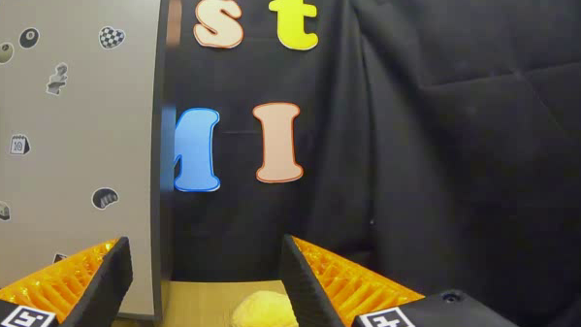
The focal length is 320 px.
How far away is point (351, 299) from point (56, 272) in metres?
0.110

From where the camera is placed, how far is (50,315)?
0.060 metres

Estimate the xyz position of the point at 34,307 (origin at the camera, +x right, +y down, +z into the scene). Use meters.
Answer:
(-0.075, 0.059, 0.065)

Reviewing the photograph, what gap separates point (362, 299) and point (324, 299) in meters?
0.014

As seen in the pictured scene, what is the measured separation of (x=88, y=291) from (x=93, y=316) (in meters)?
0.011

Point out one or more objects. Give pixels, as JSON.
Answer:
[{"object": "cabinet", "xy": [71, 131]}]

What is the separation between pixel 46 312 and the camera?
0.060 metres

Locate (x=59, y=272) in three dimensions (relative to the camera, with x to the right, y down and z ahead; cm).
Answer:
(-8.4, 5.4, 9.0)

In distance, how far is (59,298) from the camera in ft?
0.246

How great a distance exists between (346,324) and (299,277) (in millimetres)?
43

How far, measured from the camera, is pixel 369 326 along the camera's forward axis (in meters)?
0.078

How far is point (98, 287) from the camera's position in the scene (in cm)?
9.1

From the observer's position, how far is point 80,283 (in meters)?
0.090

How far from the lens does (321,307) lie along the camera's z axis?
9.9 cm

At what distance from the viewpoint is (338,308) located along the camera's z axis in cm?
9.7
